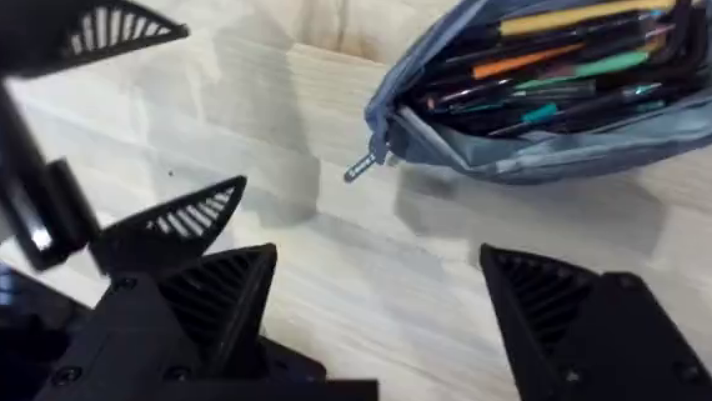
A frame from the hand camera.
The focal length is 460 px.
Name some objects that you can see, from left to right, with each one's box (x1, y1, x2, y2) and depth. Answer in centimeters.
black pen: [446, 80, 597, 115]; 28.7 cm
orange pen: [472, 44, 585, 80]; 29.9 cm
black pen: [487, 84, 661, 137]; 27.2 cm
green pen: [515, 51, 651, 90]; 27.5 cm
teal pen: [522, 100, 665, 122]; 29.7 cm
black pen: [547, 100, 668, 134]; 28.5 cm

